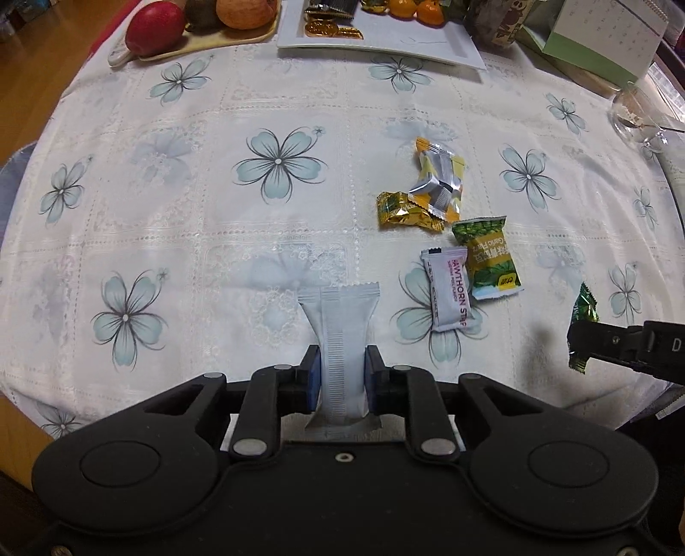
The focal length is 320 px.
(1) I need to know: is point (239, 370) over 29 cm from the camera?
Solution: No
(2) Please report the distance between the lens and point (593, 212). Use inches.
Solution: Roughly 11.1 in.
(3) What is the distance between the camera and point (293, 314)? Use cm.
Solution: Roughly 22.6 cm from the viewpoint.
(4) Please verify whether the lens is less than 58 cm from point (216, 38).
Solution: Yes
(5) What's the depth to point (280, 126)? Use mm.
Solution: I'd estimate 267 mm.
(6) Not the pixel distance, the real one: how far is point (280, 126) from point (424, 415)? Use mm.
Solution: Roughly 274 mm in a straight line.
